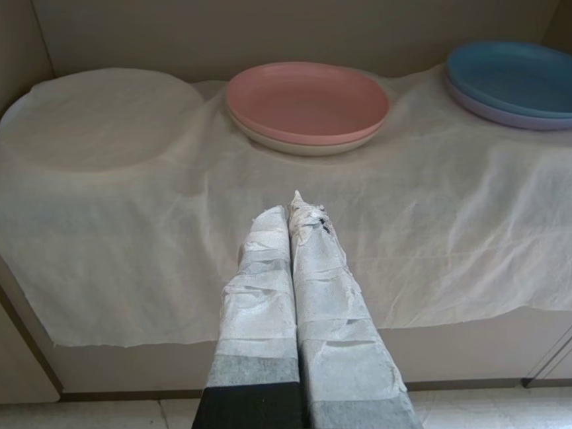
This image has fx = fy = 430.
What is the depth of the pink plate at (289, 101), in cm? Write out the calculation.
Physical span ≈ 18.5 cm
Endpoints: (226, 96), (388, 110)
Span in the image = sqrt((388 - 226)^2 + (110 - 96)^2) = 163 px
Distance = focal length * physical span / span in the image = 430 * 18.5 / 163 = 48.8 cm
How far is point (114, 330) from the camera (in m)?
0.56
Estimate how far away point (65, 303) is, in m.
0.52
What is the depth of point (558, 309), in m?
0.56
